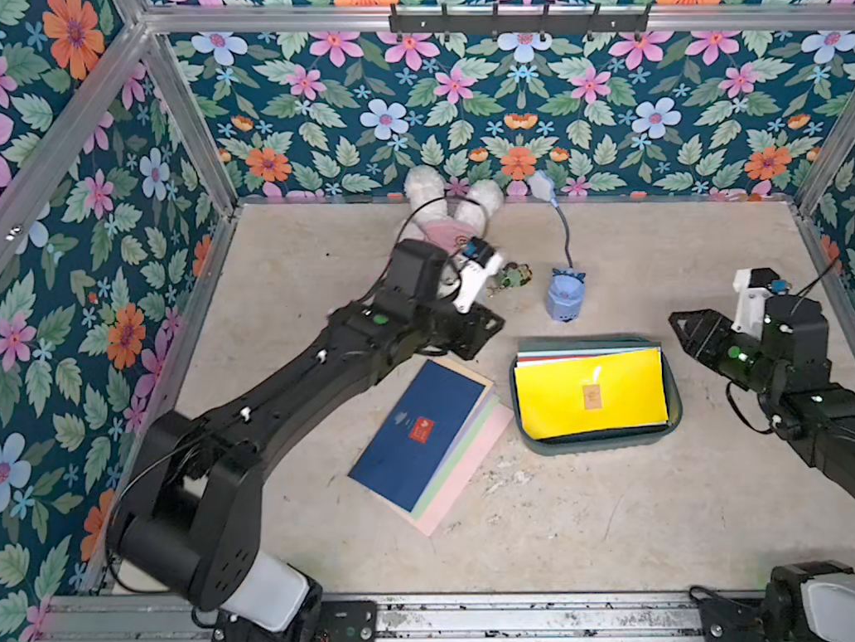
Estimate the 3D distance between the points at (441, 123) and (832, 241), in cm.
79.7
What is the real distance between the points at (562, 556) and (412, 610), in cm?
20.8
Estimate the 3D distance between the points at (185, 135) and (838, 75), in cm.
116.4
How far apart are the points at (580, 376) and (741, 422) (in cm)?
24.2
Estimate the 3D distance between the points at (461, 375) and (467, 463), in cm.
13.8
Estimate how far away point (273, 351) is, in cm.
101.2
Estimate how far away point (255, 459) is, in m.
0.46
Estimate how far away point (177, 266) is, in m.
1.10
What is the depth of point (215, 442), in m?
0.46
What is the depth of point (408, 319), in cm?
67.3
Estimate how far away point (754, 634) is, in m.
0.75
